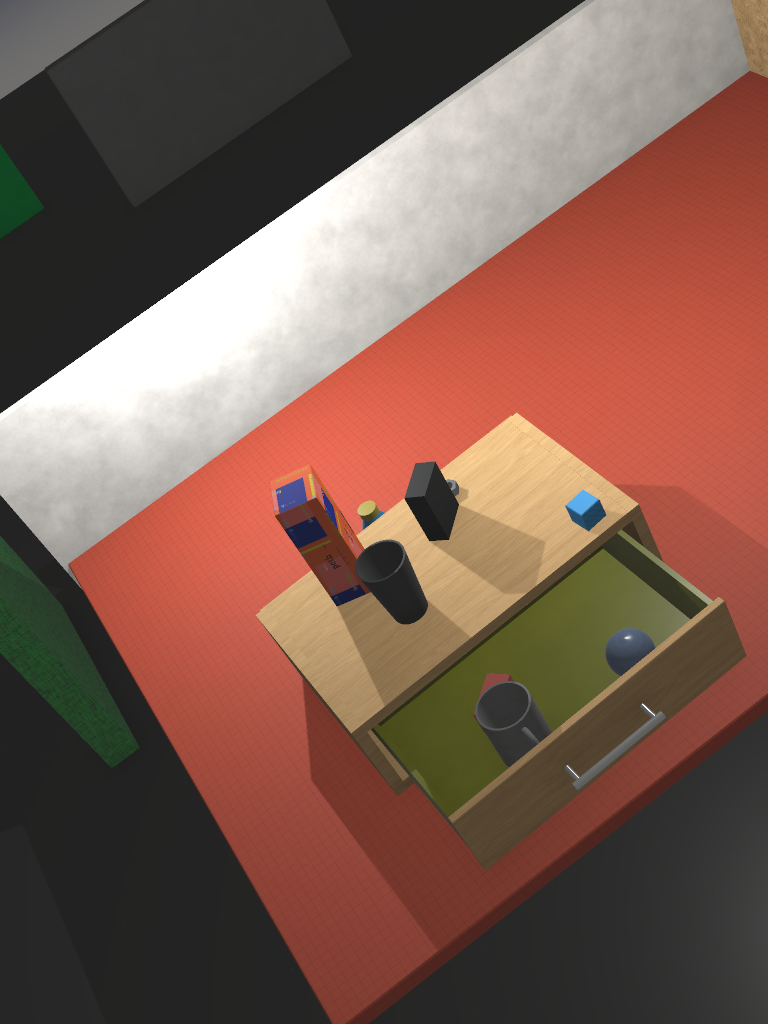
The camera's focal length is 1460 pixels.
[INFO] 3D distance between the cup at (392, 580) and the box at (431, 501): 0.5 ft
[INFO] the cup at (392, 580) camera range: 6.3 ft
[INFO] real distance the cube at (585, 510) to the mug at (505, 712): 1.0 ft
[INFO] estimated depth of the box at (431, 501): 6.7 ft
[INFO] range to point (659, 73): 9.0 ft
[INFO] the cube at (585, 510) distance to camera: 6.4 ft
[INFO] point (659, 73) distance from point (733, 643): 4.3 ft
